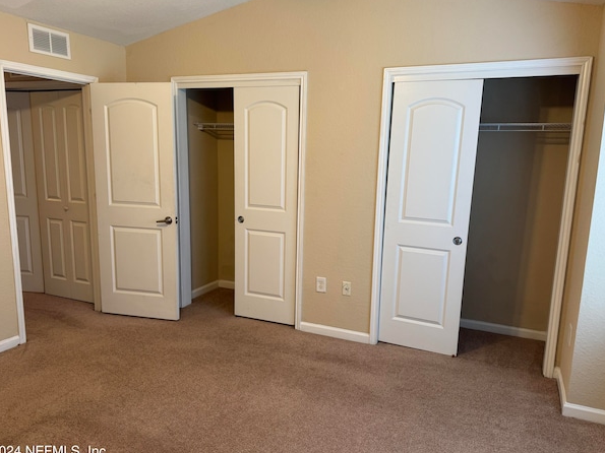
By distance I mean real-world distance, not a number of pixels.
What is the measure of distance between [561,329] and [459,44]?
6.66 ft

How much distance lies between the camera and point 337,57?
318cm

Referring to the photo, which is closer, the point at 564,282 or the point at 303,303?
the point at 564,282

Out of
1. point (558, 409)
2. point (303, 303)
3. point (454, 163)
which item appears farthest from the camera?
point (303, 303)

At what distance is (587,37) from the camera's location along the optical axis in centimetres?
256

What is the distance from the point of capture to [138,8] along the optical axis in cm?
322

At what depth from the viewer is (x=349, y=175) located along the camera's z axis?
3263 mm

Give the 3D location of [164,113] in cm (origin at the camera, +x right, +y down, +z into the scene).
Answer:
(-115, -94, 352)

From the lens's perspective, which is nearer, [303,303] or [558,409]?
[558,409]

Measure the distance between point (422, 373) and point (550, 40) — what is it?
2.32 m

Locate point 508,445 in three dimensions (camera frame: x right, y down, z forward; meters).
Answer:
(1.07, 1.14, 2.17)

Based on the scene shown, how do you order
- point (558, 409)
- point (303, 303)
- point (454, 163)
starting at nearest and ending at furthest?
point (558, 409)
point (454, 163)
point (303, 303)

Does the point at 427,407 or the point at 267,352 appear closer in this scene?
the point at 427,407

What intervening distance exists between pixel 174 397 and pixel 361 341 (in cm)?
151

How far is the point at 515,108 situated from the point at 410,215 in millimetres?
1283

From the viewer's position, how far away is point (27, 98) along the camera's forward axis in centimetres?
414

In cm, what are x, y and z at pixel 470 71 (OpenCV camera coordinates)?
(113, -104, 284)

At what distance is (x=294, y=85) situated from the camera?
3.36 metres

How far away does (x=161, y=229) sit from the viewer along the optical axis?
3.69 meters

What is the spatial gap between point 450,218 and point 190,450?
87.5 inches

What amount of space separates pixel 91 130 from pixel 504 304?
3904 millimetres

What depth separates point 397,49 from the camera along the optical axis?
3.01 metres

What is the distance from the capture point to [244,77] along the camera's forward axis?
3.48 meters
